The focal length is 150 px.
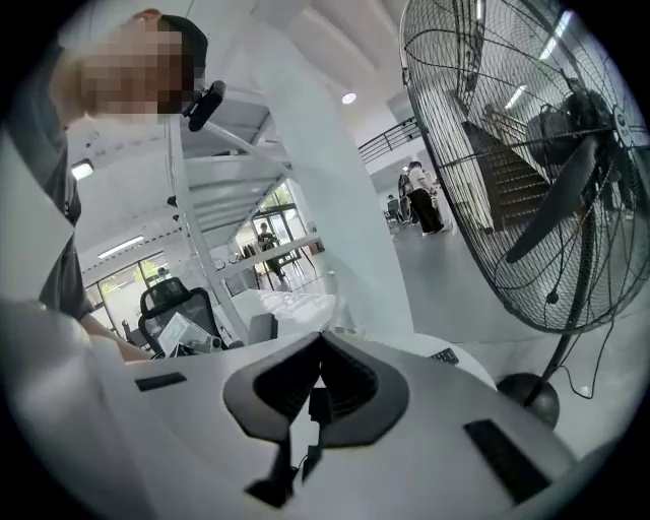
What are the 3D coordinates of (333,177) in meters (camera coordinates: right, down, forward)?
(0.030, -0.302, 0.534)

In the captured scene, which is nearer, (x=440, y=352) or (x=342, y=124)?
(x=440, y=352)

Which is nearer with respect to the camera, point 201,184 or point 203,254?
point 203,254

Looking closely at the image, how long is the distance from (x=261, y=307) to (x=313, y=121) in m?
1.370

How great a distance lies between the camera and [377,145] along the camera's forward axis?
4.582 metres

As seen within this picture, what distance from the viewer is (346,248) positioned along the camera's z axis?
60.4 centimetres

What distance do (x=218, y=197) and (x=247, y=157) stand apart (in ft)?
1.195

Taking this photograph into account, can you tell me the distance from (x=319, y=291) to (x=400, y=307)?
1619 millimetres

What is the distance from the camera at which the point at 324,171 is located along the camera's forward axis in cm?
53.8

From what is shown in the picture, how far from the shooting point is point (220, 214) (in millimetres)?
1014

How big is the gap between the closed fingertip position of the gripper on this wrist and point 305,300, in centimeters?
104.9

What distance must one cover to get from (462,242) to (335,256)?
2.355m

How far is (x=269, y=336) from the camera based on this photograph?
0.653ft

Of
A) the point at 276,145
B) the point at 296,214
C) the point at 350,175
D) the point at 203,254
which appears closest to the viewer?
the point at 203,254

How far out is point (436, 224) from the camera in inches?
102.66

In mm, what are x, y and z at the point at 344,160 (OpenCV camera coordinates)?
(73, -368, 522)

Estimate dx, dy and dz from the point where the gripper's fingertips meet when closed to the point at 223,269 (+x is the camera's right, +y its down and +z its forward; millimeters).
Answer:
(-307, -16, 315)

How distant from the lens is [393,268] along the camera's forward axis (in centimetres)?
63.2

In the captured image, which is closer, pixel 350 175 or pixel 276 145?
pixel 350 175

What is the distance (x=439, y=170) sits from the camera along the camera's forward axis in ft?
0.499

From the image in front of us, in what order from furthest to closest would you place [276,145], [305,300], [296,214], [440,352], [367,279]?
1. [296,214]
2. [276,145]
3. [305,300]
4. [367,279]
5. [440,352]

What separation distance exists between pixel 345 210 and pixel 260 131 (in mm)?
909

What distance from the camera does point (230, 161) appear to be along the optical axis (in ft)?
1.672

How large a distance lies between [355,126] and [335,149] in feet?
19.717

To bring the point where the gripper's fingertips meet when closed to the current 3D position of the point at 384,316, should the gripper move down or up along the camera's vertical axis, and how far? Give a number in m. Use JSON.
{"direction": "down", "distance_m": 0.212}

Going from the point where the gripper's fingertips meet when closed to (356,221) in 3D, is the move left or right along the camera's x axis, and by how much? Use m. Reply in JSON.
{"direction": "right", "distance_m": 0.127}

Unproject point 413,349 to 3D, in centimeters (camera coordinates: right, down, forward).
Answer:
(21.4, 22.4, 30.9)
